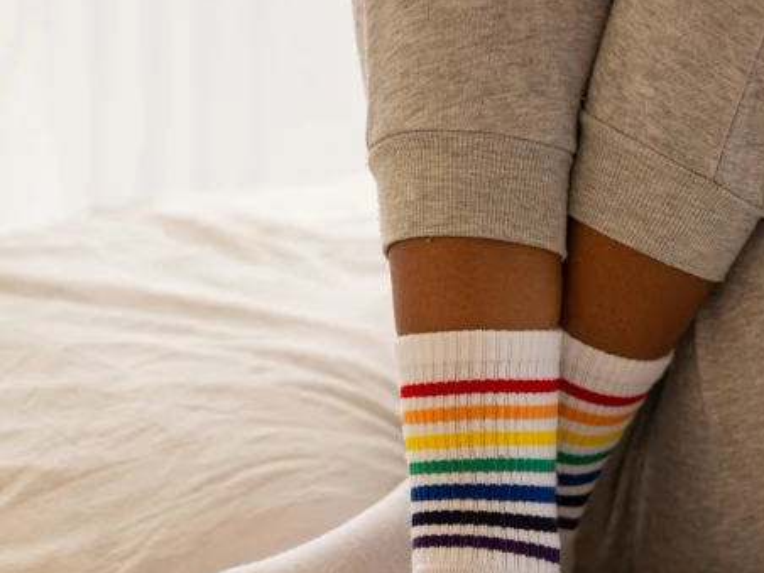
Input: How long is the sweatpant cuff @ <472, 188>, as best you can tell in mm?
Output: Judging from the image, the sweatpant cuff @ <472, 188> is about 97 millimeters long.
